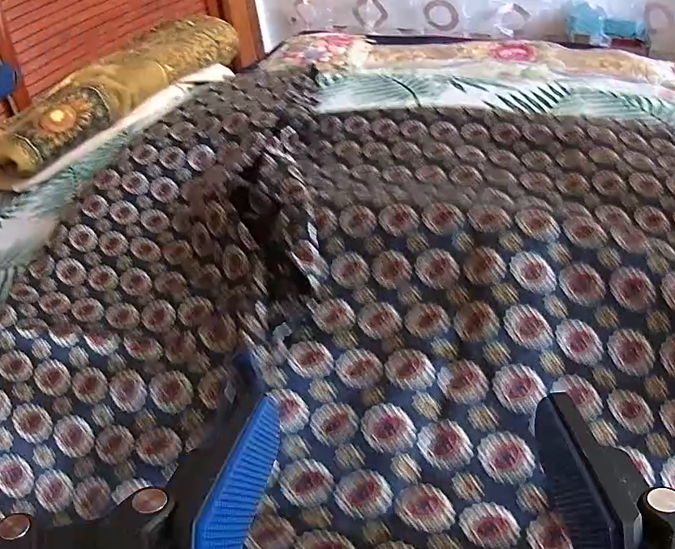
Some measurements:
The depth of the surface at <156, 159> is 323 mm.
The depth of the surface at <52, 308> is 245 mm.
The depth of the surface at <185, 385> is 203 mm.
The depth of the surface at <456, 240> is 219 mm.
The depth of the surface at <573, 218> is 211 mm.
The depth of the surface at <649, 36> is 1499 mm.
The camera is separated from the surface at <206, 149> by 324 mm.
